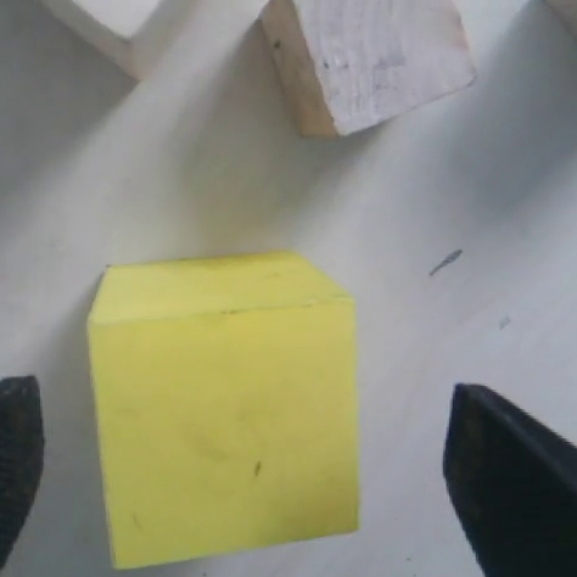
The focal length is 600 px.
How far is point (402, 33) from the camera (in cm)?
14.2
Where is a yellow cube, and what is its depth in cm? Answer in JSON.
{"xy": [225, 426], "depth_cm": 13.2}
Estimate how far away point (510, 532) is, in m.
0.096
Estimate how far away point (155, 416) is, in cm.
13.0
